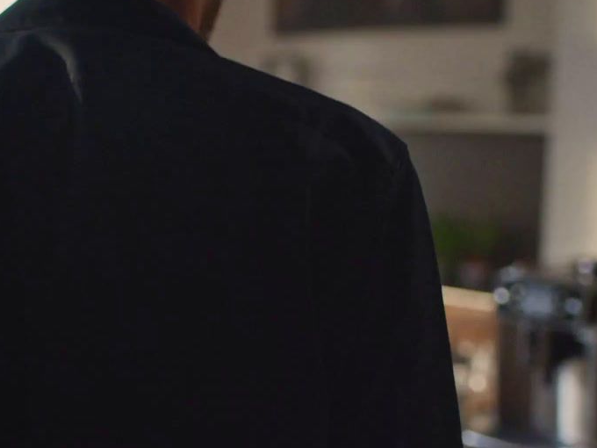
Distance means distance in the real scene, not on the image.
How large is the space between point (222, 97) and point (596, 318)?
5.51ft

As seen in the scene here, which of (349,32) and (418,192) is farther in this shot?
(349,32)

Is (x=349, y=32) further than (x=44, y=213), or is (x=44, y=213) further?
(x=349, y=32)

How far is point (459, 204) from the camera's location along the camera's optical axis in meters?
5.60

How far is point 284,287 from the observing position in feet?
3.06

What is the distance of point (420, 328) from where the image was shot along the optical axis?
0.96 meters

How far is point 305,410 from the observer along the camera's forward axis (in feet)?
3.08

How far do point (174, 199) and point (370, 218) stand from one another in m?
0.14

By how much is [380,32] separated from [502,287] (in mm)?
3168

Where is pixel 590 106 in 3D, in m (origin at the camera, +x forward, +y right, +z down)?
(4.79, 1.10, -0.44)

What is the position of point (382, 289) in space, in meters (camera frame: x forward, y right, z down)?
(0.95, 0.06, 0.05)

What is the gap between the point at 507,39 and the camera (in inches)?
206

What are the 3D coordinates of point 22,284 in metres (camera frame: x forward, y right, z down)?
(0.92, -0.20, 0.04)

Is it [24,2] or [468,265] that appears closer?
[24,2]

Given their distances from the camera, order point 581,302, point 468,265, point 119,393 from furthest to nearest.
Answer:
point 468,265, point 581,302, point 119,393

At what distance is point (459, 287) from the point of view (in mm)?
5116

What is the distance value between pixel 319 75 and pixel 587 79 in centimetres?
147

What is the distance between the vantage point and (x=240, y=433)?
36.3 inches

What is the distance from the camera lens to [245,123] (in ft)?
3.08

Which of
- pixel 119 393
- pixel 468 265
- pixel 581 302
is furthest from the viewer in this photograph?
pixel 468 265

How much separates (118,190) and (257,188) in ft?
0.33

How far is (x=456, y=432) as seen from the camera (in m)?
0.99

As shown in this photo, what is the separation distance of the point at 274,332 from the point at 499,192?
15.1 feet
